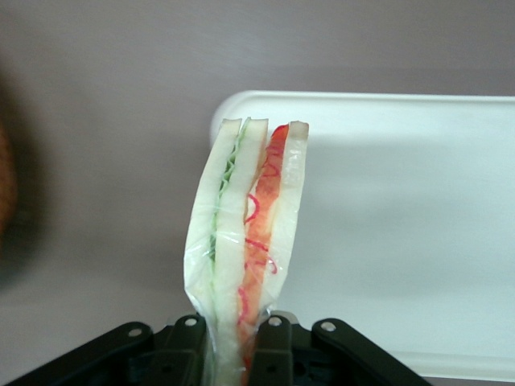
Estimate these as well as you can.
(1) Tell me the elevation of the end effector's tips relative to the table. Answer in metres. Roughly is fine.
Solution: 0.12m.
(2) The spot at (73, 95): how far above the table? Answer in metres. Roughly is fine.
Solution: 0.00m.
